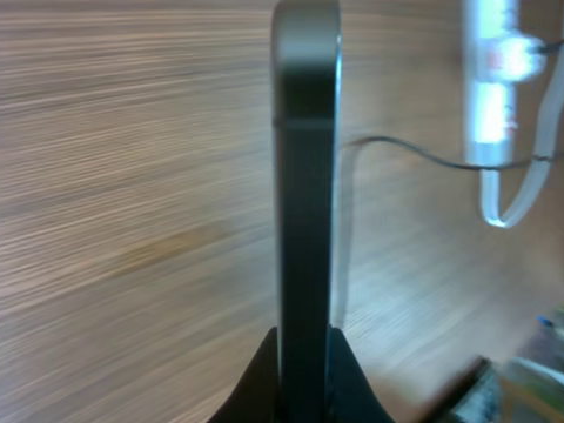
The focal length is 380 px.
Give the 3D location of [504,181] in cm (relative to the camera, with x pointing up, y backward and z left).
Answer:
(4.3, -52.8, -32.2)

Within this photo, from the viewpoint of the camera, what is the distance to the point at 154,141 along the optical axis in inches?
9.98

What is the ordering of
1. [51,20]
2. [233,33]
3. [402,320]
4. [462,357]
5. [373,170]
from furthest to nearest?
[462,357]
[402,320]
[373,170]
[233,33]
[51,20]

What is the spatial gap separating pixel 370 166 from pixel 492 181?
245 mm

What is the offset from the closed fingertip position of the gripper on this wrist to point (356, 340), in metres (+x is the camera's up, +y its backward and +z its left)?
(-0.102, -0.302, -0.074)

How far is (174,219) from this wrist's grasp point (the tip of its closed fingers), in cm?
19.3

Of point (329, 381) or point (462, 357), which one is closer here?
point (329, 381)

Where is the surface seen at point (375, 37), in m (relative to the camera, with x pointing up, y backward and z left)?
(0.162, -0.348, -0.087)

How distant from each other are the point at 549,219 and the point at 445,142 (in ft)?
1.205

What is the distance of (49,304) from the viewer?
23.4 centimetres

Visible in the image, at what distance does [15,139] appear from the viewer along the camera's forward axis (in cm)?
21.4

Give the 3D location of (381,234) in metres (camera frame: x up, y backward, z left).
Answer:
(-0.024, -0.393, -0.104)

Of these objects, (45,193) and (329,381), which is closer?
(329,381)

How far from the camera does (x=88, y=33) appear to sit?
0.736ft

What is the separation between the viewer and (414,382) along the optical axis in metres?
0.473

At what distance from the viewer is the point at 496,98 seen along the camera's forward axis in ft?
1.429

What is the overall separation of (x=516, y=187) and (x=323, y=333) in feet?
1.977

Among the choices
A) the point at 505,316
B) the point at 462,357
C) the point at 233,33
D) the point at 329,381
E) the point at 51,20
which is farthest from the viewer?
the point at 505,316

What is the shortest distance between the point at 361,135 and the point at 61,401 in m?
0.306

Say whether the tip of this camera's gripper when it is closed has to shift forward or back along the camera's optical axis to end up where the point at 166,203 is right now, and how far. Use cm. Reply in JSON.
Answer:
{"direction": "forward", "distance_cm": 16.8}

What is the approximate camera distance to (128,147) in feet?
0.804

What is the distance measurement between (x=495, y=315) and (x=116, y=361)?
0.551m

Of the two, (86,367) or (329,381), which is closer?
(329,381)

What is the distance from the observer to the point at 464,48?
0.429 metres

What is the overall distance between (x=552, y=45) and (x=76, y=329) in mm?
708

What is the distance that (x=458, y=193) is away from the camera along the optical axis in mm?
465

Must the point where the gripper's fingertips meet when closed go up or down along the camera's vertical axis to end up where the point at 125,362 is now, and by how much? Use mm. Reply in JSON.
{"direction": "down", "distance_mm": 69}
